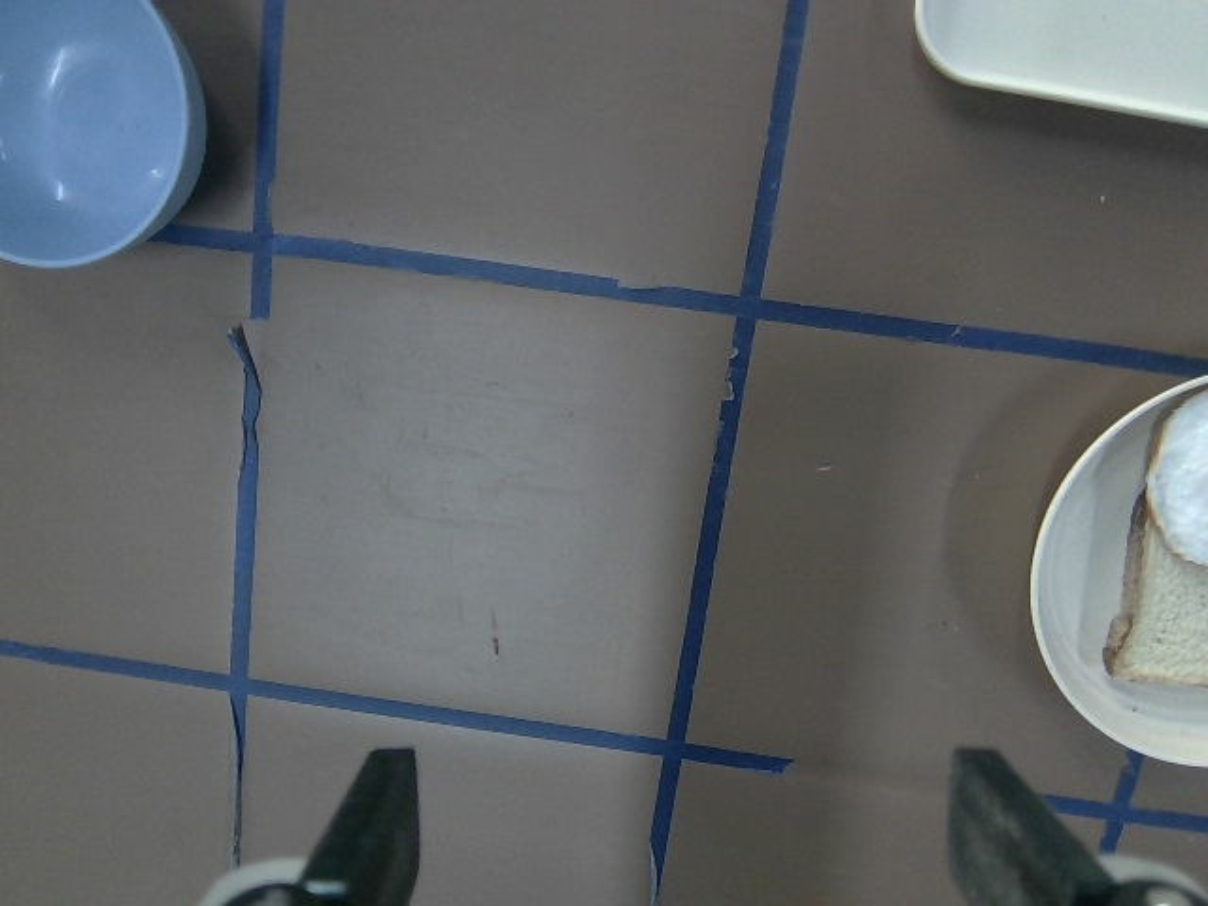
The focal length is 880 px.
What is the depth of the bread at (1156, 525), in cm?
44.5
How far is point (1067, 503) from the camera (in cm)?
41.9
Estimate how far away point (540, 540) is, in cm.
45.2
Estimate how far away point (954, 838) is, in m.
0.14
